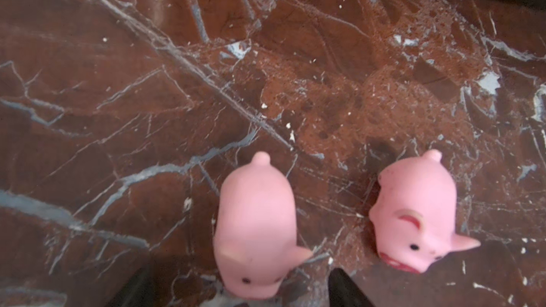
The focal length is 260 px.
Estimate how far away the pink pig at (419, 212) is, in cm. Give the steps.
Real size: about 3.7 cm
Edges: (375, 231), (456, 197)
Size in the image = sqrt((456 - 375)^2 + (231 - 197)^2) = 88 px
Depth = focal length * real size / size in the image = 260 * 3.7 / 88 = 10.9 cm
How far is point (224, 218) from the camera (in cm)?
9.4
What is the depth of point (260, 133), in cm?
12.8
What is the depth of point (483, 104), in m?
0.168
